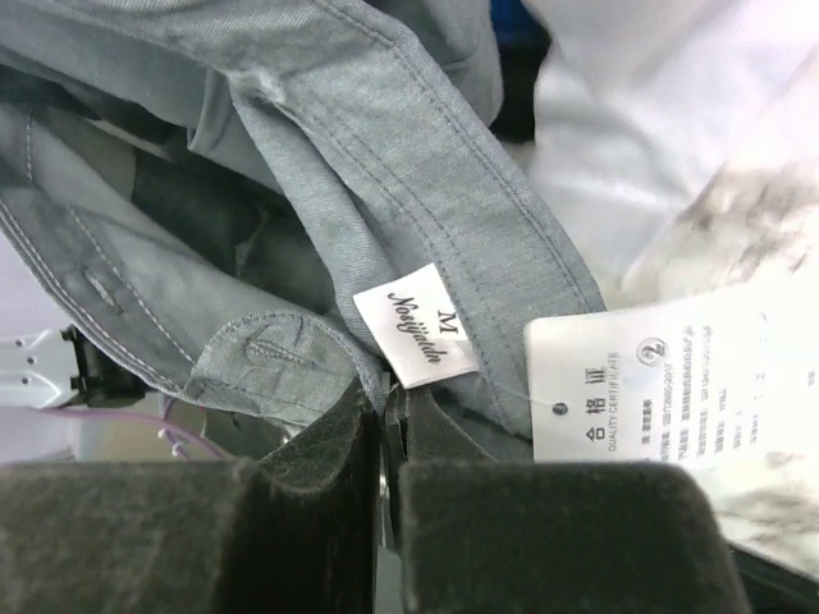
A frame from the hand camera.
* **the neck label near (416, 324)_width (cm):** 2.1
